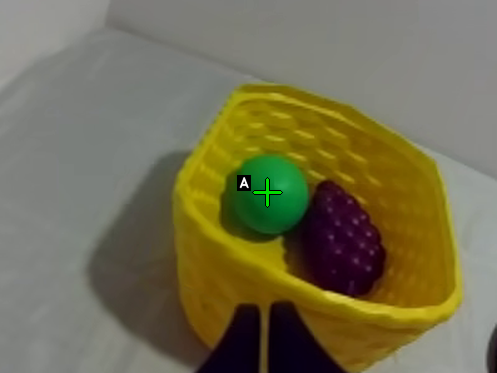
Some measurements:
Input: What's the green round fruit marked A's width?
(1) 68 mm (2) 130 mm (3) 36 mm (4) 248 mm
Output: 1
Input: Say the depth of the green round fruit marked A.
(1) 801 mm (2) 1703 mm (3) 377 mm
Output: 3
